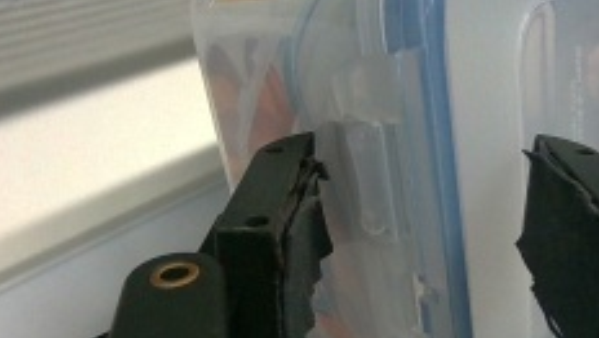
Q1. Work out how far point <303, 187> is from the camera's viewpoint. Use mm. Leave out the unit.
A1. 93

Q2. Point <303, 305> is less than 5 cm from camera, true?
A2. No.

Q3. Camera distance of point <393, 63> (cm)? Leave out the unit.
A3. 8.7

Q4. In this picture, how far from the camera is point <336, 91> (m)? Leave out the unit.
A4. 0.101

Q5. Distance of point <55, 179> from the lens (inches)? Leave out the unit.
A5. 10.4

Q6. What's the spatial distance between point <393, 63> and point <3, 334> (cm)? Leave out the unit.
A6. 20.6

